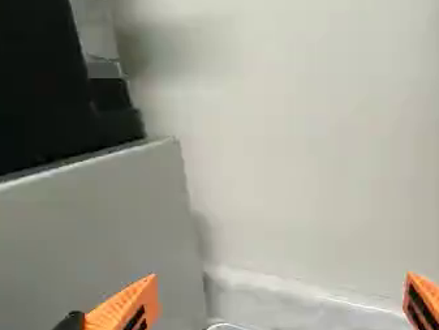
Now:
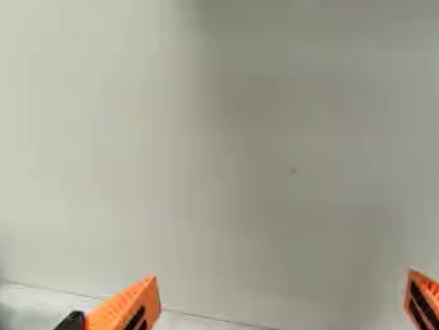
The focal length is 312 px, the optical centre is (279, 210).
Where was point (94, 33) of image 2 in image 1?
[361, 56]
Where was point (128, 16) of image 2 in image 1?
[394, 41]
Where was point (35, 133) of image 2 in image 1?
[286, 137]
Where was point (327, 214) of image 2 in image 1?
out of view
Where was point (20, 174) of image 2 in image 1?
[261, 170]
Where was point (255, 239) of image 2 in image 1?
out of view
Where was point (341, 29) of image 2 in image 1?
out of view
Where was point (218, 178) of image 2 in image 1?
out of view
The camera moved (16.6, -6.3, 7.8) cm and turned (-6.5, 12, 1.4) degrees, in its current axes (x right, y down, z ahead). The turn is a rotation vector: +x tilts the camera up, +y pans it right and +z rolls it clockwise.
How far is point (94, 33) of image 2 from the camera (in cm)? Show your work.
Same point in image 1: (361, 56)
Lens distortion: small
With the camera's turn undone = (361, 56) rotated by (6.5, -12, -1.4) degrees = (293, 14)
Disparity in x = 293 - 94 = 199 px
Pixels from centre = 293 - 279 = 14 px
Depth = (focal length * move right - pixels from centre * move ahead) / disparity = (312 * 16.6 - 14 * 7.8) / 199 = (5179.2 - 109.2) / 199 = 5070 / 199 = 25.5 cm
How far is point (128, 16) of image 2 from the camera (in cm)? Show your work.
Same point in image 1: (394, 41)
Lens distortion: small
With the camera's turn undone = (394, 41) rotated by (6.5, -12, -1.4) degrees = (325, 1)
Disparity in x = 325 - 128 = 197 px
Pixels from centre = 325 - 279 = 46 px
Depth = (focal length * move right - pixels from centre * move ahead) / disparity = (312 * 16.6 - 46 * 7.8) / 197 = (5179.2 - 358.8) / 197 = 4820.4 / 197 = 24.5 cm
